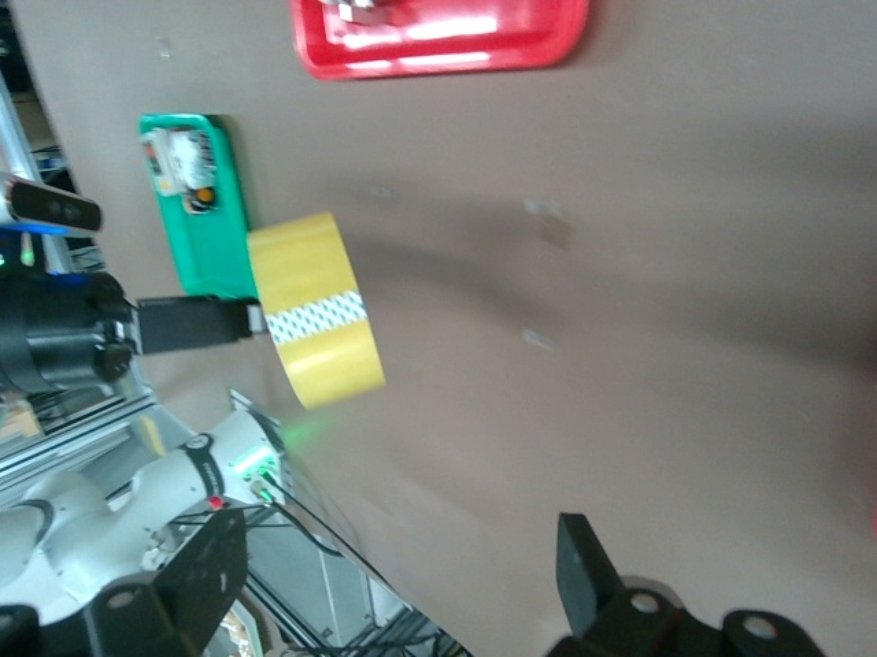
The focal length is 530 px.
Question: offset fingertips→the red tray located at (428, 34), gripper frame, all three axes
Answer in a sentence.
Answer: Go 0.2 centimeters to the right, 28.8 centimeters up and 34.5 centimeters forward.

